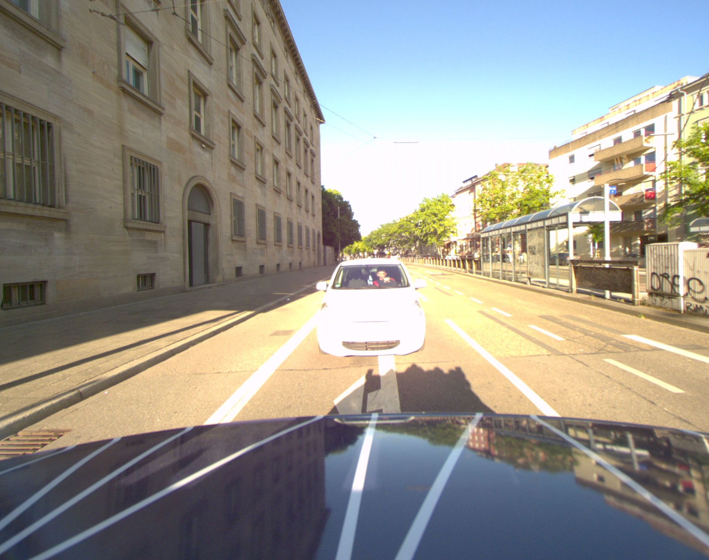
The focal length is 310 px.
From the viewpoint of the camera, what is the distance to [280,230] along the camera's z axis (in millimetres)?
23597

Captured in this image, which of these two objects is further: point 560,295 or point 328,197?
point 328,197

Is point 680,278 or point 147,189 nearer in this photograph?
point 680,278

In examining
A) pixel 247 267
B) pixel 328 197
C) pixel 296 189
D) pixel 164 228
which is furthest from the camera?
pixel 328 197

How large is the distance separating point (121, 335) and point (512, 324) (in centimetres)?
832

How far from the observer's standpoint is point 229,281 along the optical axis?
1598cm

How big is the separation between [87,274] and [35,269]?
121 centimetres

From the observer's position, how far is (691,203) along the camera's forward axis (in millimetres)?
20927

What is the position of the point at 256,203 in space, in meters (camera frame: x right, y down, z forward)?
(-6.00, -4.75, 19.24)

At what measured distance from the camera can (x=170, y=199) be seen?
11.5 metres

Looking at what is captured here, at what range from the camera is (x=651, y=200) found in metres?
27.7

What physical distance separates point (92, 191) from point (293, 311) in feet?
20.2

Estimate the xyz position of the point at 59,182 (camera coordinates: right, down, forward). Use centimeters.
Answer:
(-686, -231, 757)

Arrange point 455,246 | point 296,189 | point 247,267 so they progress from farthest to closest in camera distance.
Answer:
point 455,246 > point 296,189 > point 247,267

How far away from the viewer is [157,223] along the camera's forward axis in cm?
1075

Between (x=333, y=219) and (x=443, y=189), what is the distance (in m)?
28.5

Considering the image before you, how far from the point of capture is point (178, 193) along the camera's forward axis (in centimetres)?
1194

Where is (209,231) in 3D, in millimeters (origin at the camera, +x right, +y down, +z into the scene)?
(-6623, -2295, 14588)

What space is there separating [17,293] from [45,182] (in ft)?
8.25

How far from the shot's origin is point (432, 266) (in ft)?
106

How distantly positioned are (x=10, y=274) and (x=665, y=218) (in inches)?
1405

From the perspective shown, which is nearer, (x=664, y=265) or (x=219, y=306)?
(x=664, y=265)

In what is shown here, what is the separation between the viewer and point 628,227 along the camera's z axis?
29318 millimetres
